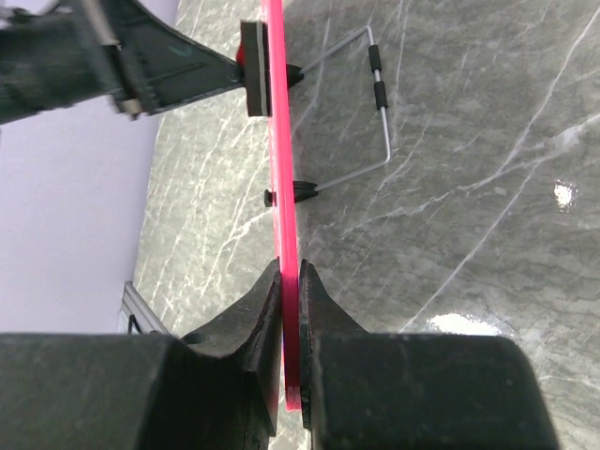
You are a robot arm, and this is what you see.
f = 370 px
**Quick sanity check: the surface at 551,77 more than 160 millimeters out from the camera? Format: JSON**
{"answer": true}

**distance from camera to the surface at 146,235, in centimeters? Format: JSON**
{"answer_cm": 79.2}

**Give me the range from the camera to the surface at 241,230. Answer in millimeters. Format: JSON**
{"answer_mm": 529}

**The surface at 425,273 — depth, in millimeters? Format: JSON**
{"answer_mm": 321}

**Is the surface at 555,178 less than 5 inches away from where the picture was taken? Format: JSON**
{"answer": false}

